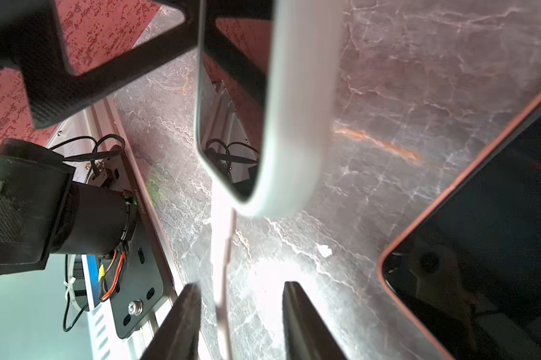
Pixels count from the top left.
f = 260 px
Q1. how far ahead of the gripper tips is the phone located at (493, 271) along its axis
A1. approximately 2 cm

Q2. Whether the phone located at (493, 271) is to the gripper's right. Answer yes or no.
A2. yes

